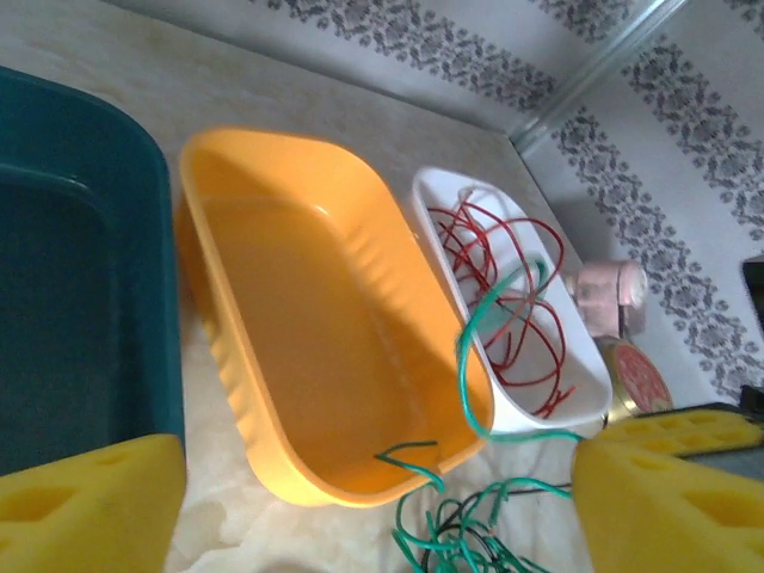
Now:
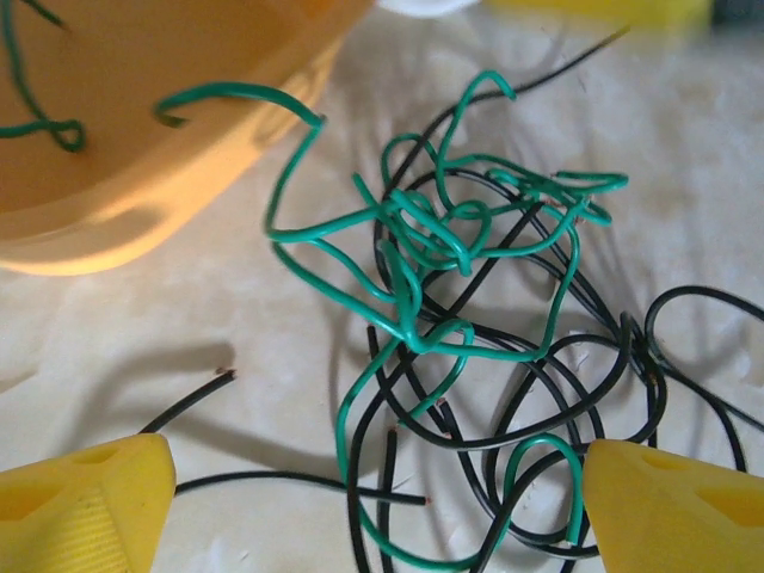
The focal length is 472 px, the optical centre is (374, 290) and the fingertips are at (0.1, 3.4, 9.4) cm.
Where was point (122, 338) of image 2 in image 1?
[283, 546]
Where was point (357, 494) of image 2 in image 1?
out of view
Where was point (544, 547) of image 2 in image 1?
out of view
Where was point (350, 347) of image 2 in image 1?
out of view
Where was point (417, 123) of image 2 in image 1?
[458, 493]
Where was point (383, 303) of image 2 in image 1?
out of view
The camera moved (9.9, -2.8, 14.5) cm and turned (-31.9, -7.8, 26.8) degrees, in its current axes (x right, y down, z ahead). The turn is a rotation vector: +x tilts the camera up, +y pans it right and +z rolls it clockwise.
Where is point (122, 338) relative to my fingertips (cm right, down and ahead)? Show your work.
In image 1: (283, 546)
Lens distortion: small
With the camera's turn undone = (283, 546) rotated by (31.9, 7.8, -26.8) degrees = (407, 267)
Disparity in x = 407 - 122 = 285 px
Pixels from centre = 407 - 374 = 33 px
Depth = (focal length × move right - pixels from centre × move ahead) / disparity = (472 × 9.9 - 33 × 14.5) / 285 = (4672.8 - 478.5) / 285 = 4194.3 / 285 = 14.7 cm
Right of the camera = (x - centre x) × depth / focal length = (122 - 374) × 14.7 / 472 = -7.8 cm
Down from the camera = (y - centre y) × depth / focal length = (338 - 290) × 14.7 / 472 = 1.5 cm
Offset = (right, down, depth) - fingertips = (-7.8, 1.5, 14.7) - (0.1, 3.4, 9.4) = (-7.9, -1.9, 5.3) cm
Would the fingertips close on that exact spot? no
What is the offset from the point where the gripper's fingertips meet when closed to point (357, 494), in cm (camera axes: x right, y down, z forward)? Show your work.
In image 1: out of view, so can't triangulate
Depth by eye ≈ 14.5 cm
Right of the camera = (x - centre x) × depth / focal length = (357 - 374) × 14.5 / 472 = -0.5 cm
Down from the camera = (y - centre y) × depth / focal length = (494 - 290) × 14.5 / 472 = 6.3 cm
Offset = (right, down, depth) - fingertips = (-0.5, 6.3, 14.5) - (0.1, 3.4, 9.4) = (-0.6, 2.9, 5.1) cm
Would the fingertips close on that exact spot? no
